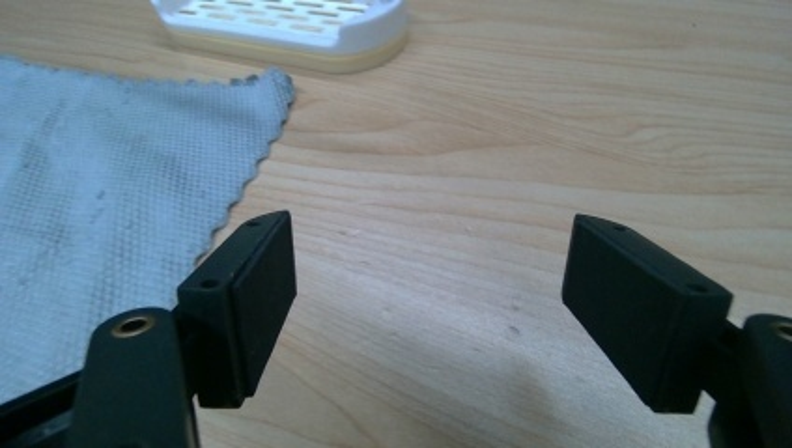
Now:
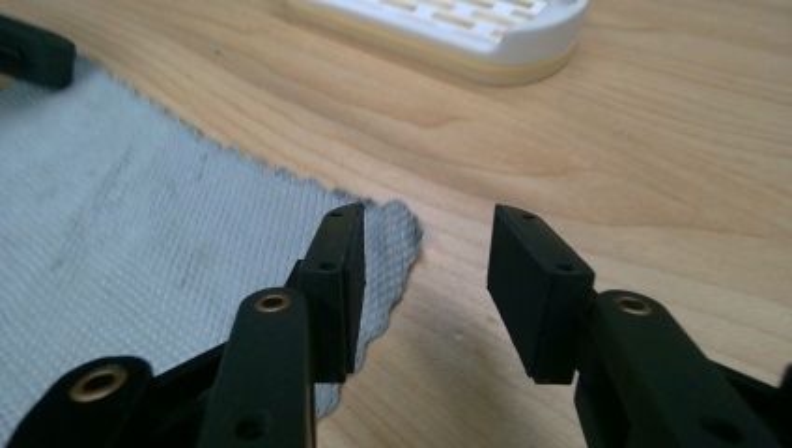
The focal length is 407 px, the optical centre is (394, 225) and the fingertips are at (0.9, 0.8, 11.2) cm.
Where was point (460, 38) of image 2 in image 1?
[311, 39]
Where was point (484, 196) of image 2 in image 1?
[337, 150]
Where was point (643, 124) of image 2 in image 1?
[457, 83]
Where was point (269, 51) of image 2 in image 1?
[157, 73]
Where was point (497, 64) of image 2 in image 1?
[342, 55]
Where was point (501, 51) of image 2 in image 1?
[341, 43]
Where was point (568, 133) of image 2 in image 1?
[402, 98]
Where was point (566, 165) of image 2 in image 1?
[400, 119]
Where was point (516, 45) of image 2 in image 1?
[352, 37]
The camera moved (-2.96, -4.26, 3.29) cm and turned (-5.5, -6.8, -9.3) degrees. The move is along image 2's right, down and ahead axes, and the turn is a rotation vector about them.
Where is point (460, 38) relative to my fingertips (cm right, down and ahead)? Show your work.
Match in image 1: (311, 39)
Lens distortion: small
Corrected for the turn = (311, 39) rotated by (5.5, 6.8, 9.3) degrees = (393, -15)
Shift in x = 393 − 460 = -67 px
Pixels from centre = 393 − 394 = -1 px
Depth = (focal length × move right − pixels from centre × move ahead) / shift = (407 × (-2.96) − (-1) × 3.29) / (-67) = (-1204.72 − (-3.29)) / (-67) = -1201.43 / (-67) = 17.9 cm
Right of the camera = (x − centre x) × depth / focal length = (460 − 394) × 17.9 / 407 = 2.9 cm
Down from the camera = (y − centre y) × depth / focal length = (38 − 225) × 17.9 / 407 = -8.2 cm
From the fingertips = (right, down, depth) − fingertips = (2.9, -8.2, 17.9) − (0.9, 0.8, 11.2) = (2.0, -9.0, 6.7) cm
Between the fingers? no
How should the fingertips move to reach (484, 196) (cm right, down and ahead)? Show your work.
Match in image 1: (337, 150)
Lens distortion: small
Corrected for the turn = (337, 150) rotated by (5.5, 6.8, 9.3) degrees = (401, 105)
Shift in y = 105 − 196 = -91 px
Pixels from centre = 105 − 225 = -120 px
Depth = (focal length × move down − pixels from centre × move ahead) / shift = (407 × (-4.26) − (-120) × 3.29) / (-91) = (-1733.82 − (-394.8)) / (-91) = -1339.02 / (-91) = 14.7 cm
Right of the camera = (x − centre x) × depth / focal length = (484 − 394) × 14.7 / 407 = 3.3 cm
Down from the camera = (y − centre y) × depth / focal length = (196 − 225) × 14.7 / 407 = -1.0 cm
From the fingertips = (right, down, depth) − fingertips = (3.3, -1.0, 14.7) − (0.9, 0.8, 11.2) = (2.4, -1.8, 3.5) cm
Between the fingers? no
